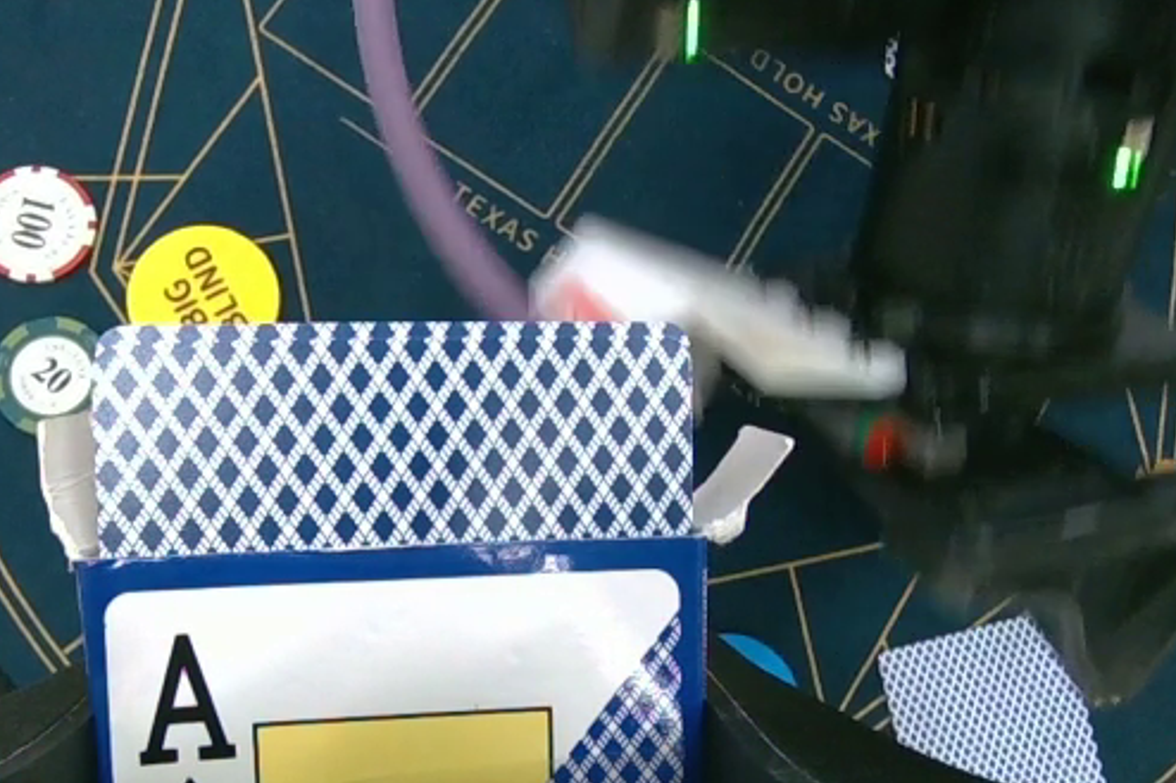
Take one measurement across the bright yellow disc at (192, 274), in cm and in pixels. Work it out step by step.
Real size: about 4.7 cm
Edges: (132, 274), (274, 274)
Apparent size = 274 - 132 = 142 px
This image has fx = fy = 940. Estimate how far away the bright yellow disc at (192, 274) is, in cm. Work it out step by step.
Distance = focal length * real size / apparent size = 940 * 4.7 / 142 = 31.1 cm
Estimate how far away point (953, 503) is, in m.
0.182
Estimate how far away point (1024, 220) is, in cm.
18.3
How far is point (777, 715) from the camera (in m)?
0.093
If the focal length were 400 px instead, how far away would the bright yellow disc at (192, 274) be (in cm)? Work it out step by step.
Distance = focal length * real size / apparent size = 400 * 4.7 / 142 = 13.2 cm
